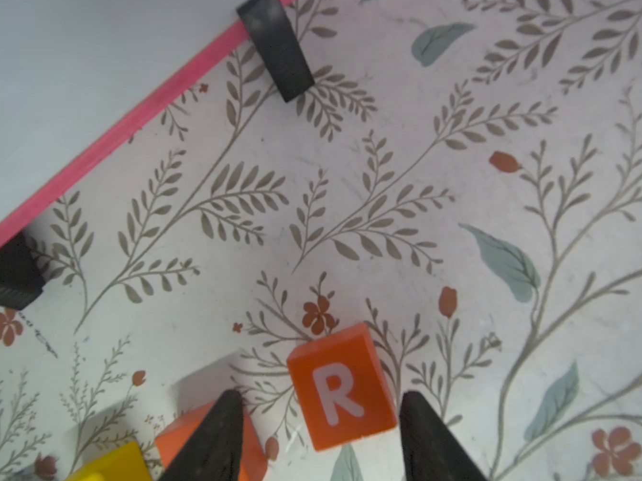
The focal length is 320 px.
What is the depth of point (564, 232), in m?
0.111
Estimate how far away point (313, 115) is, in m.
0.127
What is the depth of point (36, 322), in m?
0.143
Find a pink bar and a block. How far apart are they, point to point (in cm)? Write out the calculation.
Pink bar: at (59, 183), depth ≈ 11.7 cm
Block: at (333, 367), depth ≈ 10.7 cm
Offset in the image plane ≈ 11.5 cm
Depth offset = 11.7 - 10.7 = 1.0 cm
Distance = sqrt(offset in the image plane^2 + depth offset^2) = sqrt(11.5^2 + 1.0^2) = 11.5 cm
